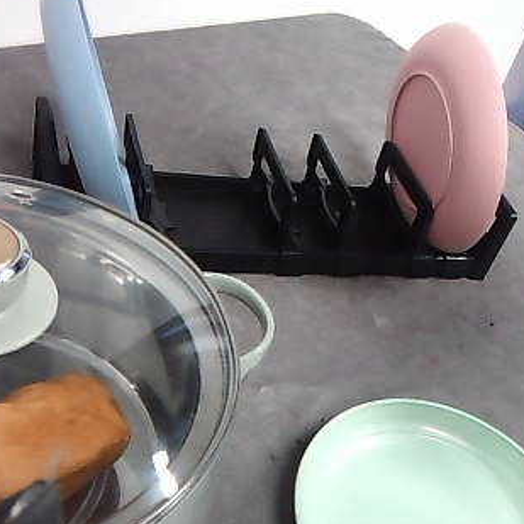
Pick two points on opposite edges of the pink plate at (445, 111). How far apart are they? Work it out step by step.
True span ≈ 19.0 cm
Edge pixels: (446, 26), (446, 250)
Apparent span = 250 − 26 = 224 px
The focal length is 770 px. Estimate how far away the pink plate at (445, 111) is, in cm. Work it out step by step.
Depth = focal length × true span ÷ apparent span = 770 × 19.0 ÷ 224 = 65.3 cm
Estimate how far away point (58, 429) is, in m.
0.37
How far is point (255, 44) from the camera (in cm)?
100.1
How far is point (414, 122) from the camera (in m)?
0.70
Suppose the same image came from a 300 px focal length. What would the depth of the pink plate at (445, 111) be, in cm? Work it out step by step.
Depth = focal length × true span ÷ apparent span = 300 × 19.0 ÷ 224 = 25.4 cm
